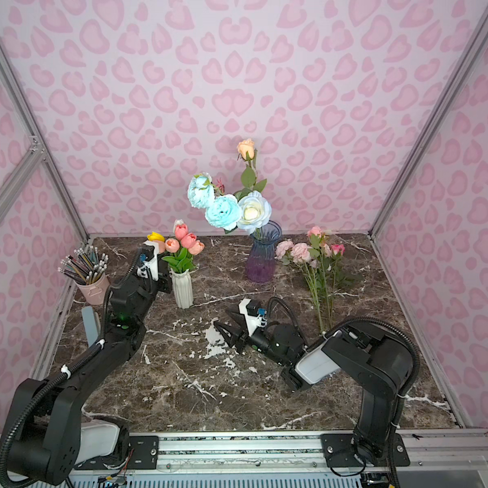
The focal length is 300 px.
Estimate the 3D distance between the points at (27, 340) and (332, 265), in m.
1.037
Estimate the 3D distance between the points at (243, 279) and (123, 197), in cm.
54.0
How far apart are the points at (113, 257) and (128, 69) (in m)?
0.631
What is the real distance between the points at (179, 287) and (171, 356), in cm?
20.9
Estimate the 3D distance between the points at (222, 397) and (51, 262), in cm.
72.6
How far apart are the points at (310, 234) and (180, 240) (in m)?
0.542
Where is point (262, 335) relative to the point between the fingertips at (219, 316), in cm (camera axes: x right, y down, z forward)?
10.9, 3.7, -5.9
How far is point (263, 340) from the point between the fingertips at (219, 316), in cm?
13.8
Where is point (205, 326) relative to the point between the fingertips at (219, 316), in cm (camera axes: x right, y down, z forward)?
-4.2, 5.8, 13.6
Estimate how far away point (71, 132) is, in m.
0.947
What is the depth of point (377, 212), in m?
1.192
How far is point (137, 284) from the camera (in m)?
0.634
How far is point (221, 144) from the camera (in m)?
0.988
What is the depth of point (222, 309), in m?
1.018
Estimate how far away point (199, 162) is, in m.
1.033
